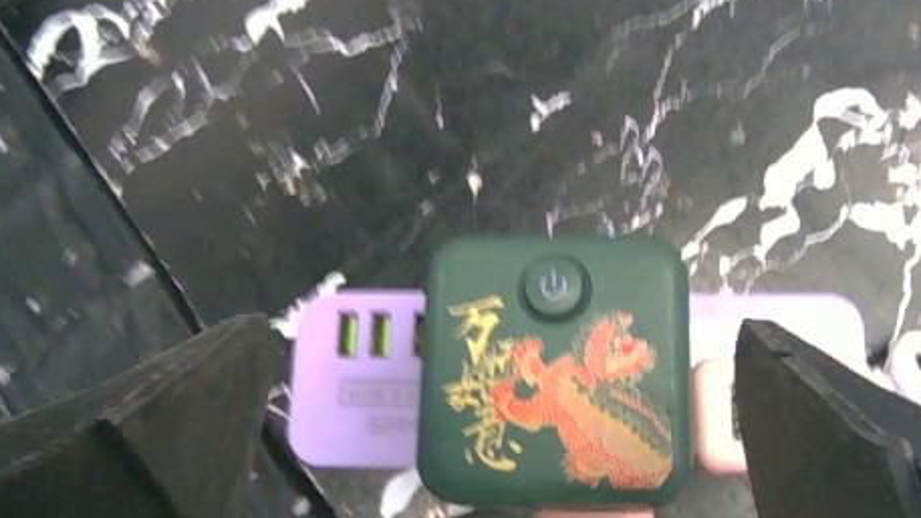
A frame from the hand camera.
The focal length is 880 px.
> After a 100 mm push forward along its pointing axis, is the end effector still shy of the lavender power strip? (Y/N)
N.
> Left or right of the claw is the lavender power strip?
Left.
